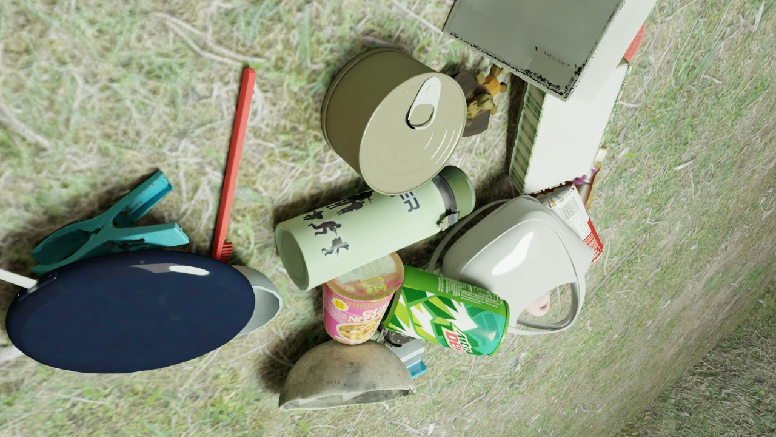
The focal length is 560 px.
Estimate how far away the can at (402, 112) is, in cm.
55.0
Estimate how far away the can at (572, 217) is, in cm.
82.9
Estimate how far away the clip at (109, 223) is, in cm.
44.1
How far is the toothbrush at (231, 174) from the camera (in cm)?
51.6
